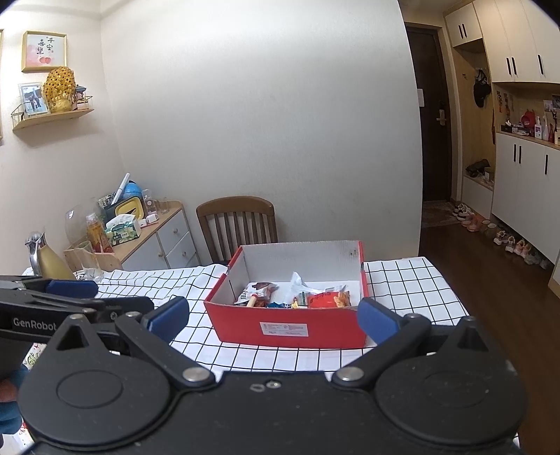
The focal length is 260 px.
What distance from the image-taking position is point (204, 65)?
1.027m

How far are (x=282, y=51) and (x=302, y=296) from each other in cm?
107.3

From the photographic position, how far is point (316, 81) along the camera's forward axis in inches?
40.22

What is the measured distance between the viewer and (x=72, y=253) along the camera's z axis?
81.1 centimetres

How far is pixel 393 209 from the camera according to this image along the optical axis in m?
1.252

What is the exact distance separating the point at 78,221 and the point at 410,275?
1181 mm

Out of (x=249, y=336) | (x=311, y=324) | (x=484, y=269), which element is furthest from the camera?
(x=484, y=269)

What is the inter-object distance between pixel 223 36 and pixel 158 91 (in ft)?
1.435

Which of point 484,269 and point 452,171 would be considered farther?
point 452,171

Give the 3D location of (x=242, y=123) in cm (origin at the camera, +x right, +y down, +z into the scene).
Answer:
(-15.6, -54.9, 115.0)

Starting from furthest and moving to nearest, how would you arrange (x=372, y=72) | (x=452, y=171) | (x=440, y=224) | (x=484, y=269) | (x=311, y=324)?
1. (x=452, y=171)
2. (x=440, y=224)
3. (x=484, y=269)
4. (x=372, y=72)
5. (x=311, y=324)

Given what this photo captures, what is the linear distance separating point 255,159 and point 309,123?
314 millimetres

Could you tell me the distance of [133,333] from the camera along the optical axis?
0.070 m

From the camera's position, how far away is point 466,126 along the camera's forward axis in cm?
208.7

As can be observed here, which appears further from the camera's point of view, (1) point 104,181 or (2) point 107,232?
(1) point 104,181

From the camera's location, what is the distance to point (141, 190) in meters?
1.280

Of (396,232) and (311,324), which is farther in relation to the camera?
(396,232)

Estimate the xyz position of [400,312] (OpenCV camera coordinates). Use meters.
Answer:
(0.252, 0.147, 0.466)

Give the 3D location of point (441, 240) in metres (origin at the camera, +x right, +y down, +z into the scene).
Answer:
(1.512, 0.016, 2.026)

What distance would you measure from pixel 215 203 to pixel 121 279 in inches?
26.20

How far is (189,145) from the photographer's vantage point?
122.2 cm

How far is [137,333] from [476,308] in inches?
71.82

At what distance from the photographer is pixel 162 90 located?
1096 millimetres
